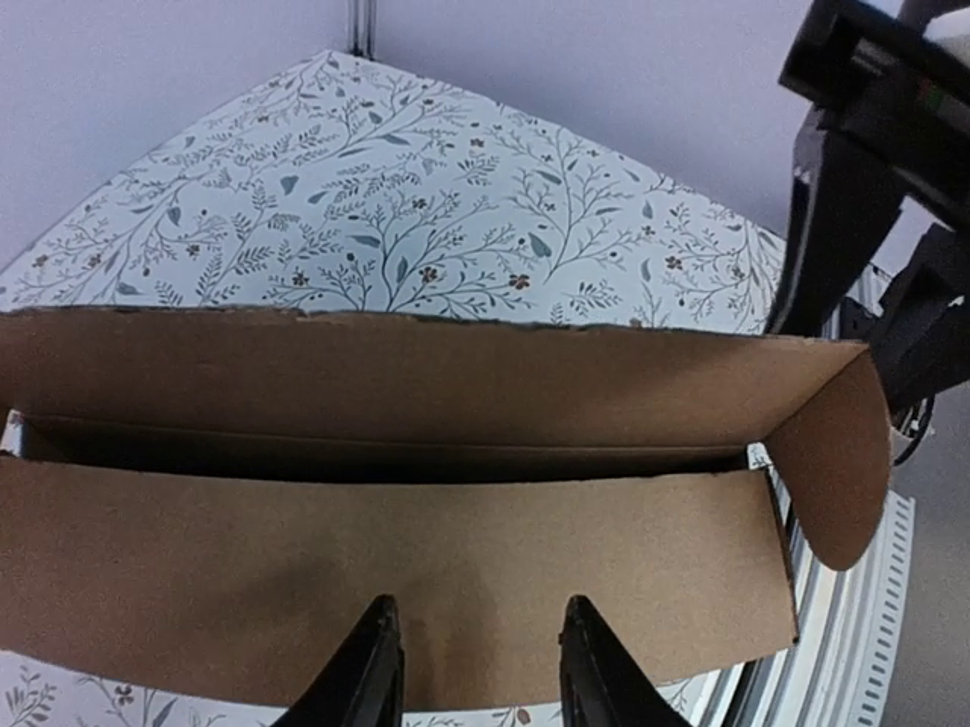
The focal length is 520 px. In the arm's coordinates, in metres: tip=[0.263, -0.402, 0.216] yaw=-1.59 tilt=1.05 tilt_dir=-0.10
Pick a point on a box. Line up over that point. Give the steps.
Box: at (550, 465)
Going straight down, the gripper lands at: (466, 632)
Offset right in the picture ≈ 0.026 m
Offset up in the picture ≈ 0.051 m
Picture right, in the arm's axes = (cos(yaw), sin(yaw)) = (cos(-1.59), sin(-1.59)) = (-0.019, -1.000)
Picture up, in the arm's axes = (-sin(yaw), cos(yaw)) = (1.000, -0.019)
Move = offset right × picture right + offset up × picture up = 0.026 × (-0.019, -1.000) + 0.051 × (1.000, -0.019) = (0.051, -0.027) m
New position = tip + move = (0.263, -0.402) + (0.051, -0.027) = (0.314, -0.429) m
Distance to move = √(0.051² + (-0.027)²) = 0.058 m
Lined up before the move (within 0.02 m)? 0.058 ≥ 0.02, so no
